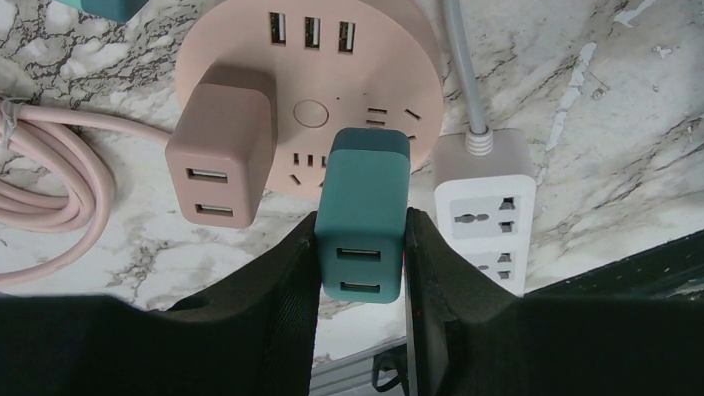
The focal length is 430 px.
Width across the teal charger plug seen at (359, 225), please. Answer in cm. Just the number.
2.5

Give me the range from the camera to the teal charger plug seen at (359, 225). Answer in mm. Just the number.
120

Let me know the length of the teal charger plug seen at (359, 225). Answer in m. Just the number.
0.055

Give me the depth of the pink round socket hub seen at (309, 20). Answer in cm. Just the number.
15.1

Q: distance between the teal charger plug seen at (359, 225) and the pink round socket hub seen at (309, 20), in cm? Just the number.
7.7

